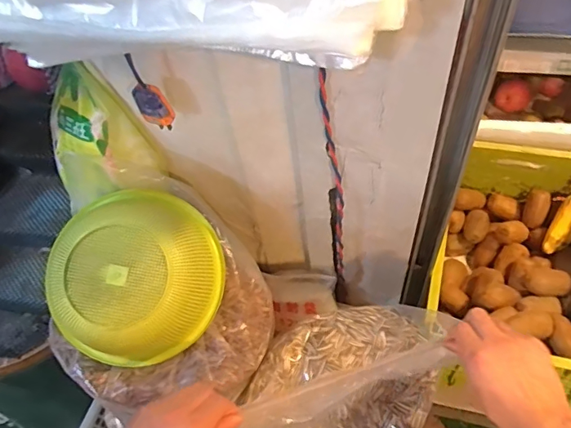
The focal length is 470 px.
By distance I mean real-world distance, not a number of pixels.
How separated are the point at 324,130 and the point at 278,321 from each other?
41.8 centimetres

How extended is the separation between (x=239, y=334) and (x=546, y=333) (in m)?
0.495

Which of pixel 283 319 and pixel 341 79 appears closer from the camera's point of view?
pixel 341 79

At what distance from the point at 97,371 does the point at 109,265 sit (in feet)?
0.490

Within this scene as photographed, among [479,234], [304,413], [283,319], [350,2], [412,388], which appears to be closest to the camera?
[350,2]

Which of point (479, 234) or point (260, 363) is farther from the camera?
point (479, 234)

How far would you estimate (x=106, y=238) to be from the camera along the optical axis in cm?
54.1

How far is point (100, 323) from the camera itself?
1.751 feet

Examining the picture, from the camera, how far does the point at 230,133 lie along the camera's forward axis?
60.4 centimetres

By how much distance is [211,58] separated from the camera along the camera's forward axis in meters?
0.513

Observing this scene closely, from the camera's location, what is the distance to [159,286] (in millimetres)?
534

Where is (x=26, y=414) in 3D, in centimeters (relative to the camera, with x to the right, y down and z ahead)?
(-47.6, 36.9, 90.3)

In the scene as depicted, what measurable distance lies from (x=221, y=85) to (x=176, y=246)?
191 millimetres

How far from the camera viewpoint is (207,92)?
0.560 m

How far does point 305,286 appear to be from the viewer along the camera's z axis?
2.703 ft

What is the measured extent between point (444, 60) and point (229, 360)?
0.426 meters

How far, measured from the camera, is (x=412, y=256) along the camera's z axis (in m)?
0.712

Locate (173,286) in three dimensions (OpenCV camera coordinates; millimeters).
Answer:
(-124, 81, 537)

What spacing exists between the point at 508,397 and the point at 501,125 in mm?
631

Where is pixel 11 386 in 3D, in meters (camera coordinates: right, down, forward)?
(-0.464, 0.294, 0.835)

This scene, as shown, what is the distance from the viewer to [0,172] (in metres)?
0.783

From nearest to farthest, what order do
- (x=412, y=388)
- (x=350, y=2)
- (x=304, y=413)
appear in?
(x=350, y=2) < (x=304, y=413) < (x=412, y=388)

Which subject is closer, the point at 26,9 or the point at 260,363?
the point at 26,9
